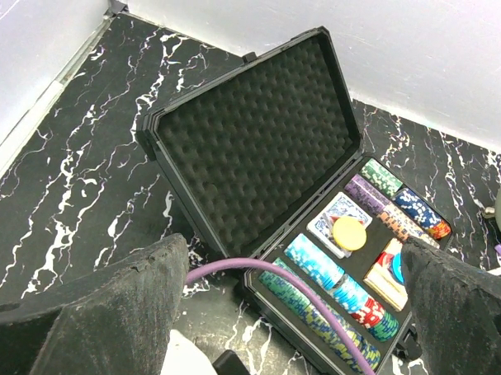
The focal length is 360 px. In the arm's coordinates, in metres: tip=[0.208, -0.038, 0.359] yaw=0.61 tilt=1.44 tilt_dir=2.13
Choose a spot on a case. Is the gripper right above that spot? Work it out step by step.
Case: pixel (252, 143)
Going straight down, the gripper lands at: (198, 358)
Error right in the image ≈ 0.024 m
Error up in the image ≈ 0.253 m
Image right, in the arm's axes = (cos(yaw), sin(yaw)) = (cos(0.61), sin(0.61)) = (0.820, 0.573)
Image up, in the arm's axes = (-sin(yaw), cos(yaw)) = (-0.573, 0.820)
Move = error right × image right + error up × image up = 0.024 × (0.820, 0.573) + 0.253 × (-0.573, 0.820) = (-0.125, 0.221) m
Goal = tip + move = (0.208, -0.038) + (-0.125, 0.221) = (0.083, 0.183) m
Length of the move = √((-0.125)² + 0.221²) = 0.254 m
Lined up (within 0.02 m)? 0.254 ≥ 0.02, so no
